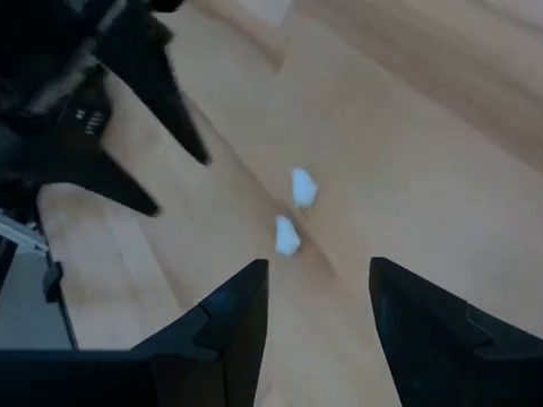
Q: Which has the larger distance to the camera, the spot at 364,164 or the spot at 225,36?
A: The spot at 225,36
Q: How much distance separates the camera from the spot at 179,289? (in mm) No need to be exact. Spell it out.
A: Three hundred twenty-eight millimetres
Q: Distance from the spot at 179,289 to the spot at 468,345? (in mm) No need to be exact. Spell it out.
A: Two hundred ninety-eight millimetres
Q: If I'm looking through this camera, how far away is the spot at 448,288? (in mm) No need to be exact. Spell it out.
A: One hundred seventy-nine millimetres
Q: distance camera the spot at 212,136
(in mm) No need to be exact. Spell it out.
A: Three hundred seventeen millimetres
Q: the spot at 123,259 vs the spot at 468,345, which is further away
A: The spot at 123,259
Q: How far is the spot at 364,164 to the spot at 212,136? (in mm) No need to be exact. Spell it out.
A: One hundred fifty millimetres
